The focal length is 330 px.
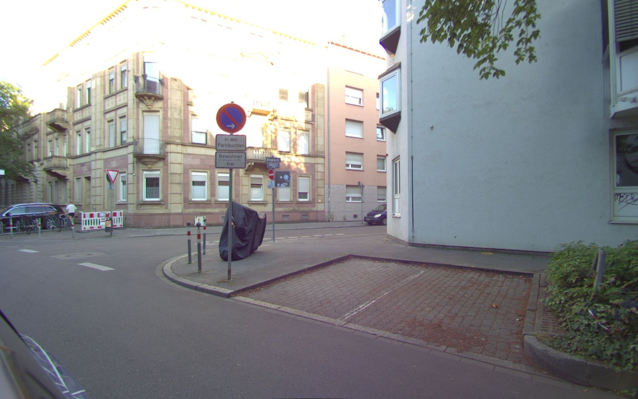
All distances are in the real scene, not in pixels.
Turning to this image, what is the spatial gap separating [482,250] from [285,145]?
18.0 meters

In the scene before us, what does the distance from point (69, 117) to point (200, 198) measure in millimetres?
14141

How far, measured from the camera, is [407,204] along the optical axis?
10.7m

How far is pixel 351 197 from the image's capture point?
92.6 ft

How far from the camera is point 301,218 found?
25324mm

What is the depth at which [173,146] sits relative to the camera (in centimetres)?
2040

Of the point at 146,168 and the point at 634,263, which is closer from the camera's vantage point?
the point at 634,263

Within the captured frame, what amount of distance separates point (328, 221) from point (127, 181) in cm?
1436

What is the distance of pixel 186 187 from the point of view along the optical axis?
68.8 ft

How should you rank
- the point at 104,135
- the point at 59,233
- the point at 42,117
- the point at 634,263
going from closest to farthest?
the point at 634,263 < the point at 59,233 < the point at 104,135 < the point at 42,117

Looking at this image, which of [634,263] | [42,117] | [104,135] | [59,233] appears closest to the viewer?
[634,263]

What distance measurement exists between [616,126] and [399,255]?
5698 mm

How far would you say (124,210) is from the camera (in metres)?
21.1

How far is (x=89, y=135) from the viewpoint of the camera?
25.2 metres

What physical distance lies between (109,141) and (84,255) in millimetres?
15580

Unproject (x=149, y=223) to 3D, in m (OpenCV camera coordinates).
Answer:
(-9.88, 1.49, 19.89)

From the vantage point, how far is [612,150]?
765 centimetres

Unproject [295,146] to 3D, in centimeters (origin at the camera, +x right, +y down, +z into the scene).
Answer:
(-141, -387, 2528)

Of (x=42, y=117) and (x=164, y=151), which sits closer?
(x=164, y=151)

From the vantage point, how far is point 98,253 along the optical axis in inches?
415

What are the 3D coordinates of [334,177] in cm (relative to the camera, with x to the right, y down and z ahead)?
(164, -169, 2698)

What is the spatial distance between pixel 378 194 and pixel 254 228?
72.1 feet

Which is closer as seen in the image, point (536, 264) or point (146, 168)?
point (536, 264)
